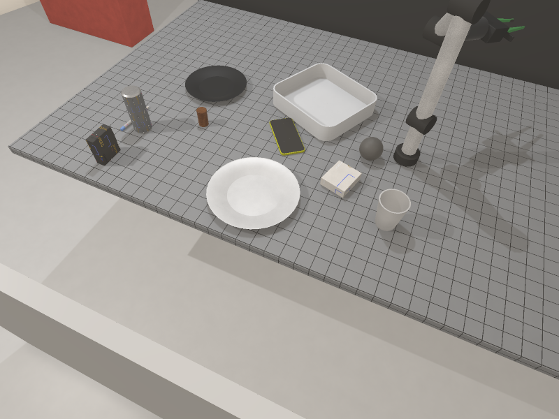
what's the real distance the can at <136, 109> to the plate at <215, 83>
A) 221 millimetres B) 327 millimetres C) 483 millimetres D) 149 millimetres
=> B) 327 millimetres
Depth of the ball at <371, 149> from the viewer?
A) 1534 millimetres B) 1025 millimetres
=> B) 1025 millimetres
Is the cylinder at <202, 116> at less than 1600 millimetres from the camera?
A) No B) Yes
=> B) Yes
